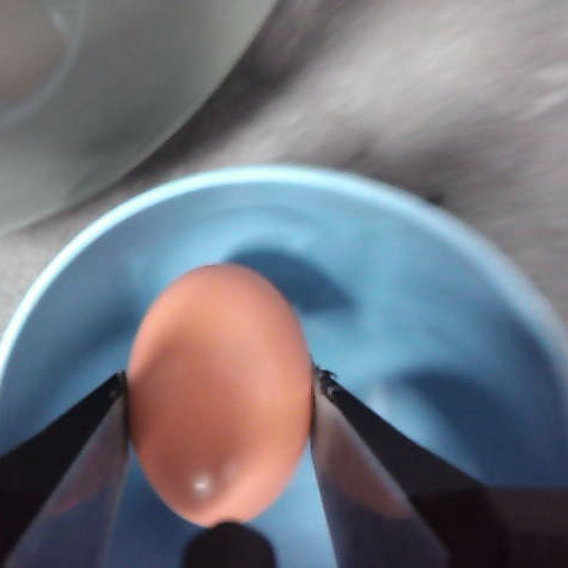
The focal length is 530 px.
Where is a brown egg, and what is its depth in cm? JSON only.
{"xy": [220, 363], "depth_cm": 11.0}
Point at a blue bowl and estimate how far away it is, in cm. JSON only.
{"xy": [426, 322], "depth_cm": 13.1}
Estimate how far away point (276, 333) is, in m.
0.116
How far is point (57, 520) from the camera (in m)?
0.083
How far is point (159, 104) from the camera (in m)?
0.116
